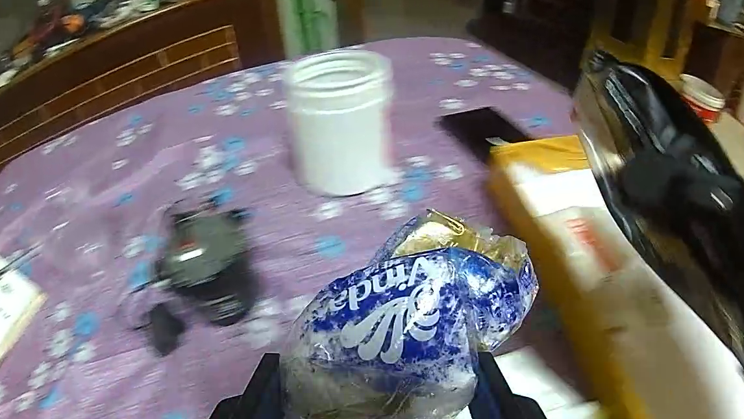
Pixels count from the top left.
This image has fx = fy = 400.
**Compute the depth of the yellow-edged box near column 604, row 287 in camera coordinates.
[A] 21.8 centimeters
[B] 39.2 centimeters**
A

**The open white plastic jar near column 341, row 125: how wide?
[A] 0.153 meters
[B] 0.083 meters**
B

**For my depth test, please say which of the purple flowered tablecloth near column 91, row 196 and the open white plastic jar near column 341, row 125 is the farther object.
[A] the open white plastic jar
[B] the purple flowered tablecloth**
B

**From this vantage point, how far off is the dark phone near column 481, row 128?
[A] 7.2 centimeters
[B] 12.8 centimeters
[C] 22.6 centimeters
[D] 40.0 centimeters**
D

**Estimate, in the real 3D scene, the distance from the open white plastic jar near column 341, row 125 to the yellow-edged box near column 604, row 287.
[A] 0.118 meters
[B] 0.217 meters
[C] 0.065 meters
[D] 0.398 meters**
B

